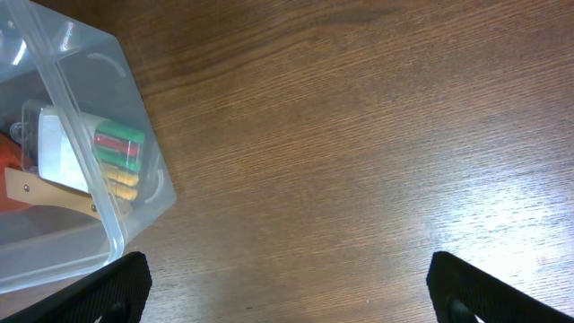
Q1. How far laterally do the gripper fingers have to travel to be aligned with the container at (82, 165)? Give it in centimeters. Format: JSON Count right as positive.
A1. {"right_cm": -12.4}

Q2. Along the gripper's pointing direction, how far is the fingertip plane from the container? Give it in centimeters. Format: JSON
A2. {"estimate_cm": 8.8}

